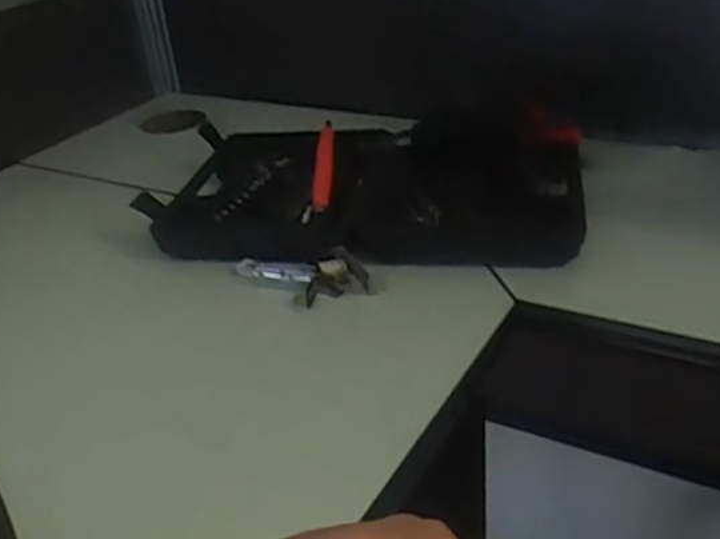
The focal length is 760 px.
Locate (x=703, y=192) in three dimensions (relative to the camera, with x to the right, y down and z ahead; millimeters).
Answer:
(295, -65, 666)

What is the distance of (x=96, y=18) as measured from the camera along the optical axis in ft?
3.225

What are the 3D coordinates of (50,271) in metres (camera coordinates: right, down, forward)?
(-0.244, 0.002, 0.595)

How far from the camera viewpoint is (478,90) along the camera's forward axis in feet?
2.937

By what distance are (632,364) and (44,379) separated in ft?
1.416

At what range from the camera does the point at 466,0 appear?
28.98 inches

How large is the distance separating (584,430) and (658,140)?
287 mm

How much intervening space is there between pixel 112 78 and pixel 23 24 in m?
0.125

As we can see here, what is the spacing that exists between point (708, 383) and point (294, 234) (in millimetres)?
312

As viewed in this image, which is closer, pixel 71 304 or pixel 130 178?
pixel 71 304

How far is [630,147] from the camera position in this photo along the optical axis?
716 mm

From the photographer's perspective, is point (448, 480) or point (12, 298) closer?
point (12, 298)

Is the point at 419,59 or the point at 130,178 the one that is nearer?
the point at 130,178

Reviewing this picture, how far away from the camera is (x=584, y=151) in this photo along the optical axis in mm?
682

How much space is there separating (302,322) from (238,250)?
3.98 inches

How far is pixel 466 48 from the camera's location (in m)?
0.819

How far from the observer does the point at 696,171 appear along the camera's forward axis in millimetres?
671

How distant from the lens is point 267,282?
566 millimetres

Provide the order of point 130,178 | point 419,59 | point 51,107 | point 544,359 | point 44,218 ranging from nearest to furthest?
point 544,359, point 44,218, point 130,178, point 419,59, point 51,107

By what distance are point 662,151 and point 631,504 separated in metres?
0.309

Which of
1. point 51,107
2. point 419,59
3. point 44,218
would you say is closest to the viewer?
point 44,218

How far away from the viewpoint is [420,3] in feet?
2.540

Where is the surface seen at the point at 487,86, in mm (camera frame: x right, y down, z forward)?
(145, -209, 885)
